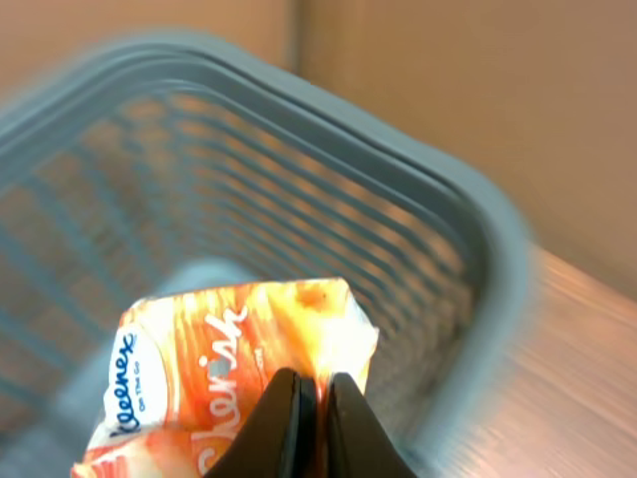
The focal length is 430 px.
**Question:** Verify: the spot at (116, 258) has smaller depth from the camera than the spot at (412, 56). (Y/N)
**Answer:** Y

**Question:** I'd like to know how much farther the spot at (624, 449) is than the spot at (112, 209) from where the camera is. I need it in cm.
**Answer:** 9.0 cm

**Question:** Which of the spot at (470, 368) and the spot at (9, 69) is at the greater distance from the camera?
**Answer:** The spot at (9, 69)

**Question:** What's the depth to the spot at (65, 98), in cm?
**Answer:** 27.2 cm

